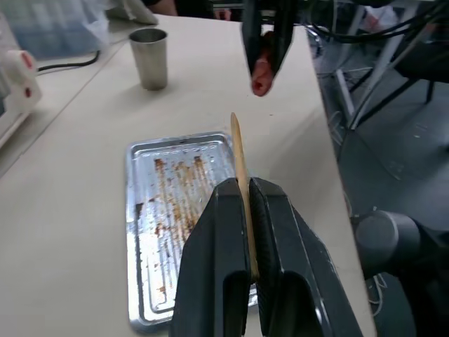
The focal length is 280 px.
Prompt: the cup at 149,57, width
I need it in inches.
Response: Close to 2.0 in.

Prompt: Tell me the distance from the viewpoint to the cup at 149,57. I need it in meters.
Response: Its depth is about 0.426 m.

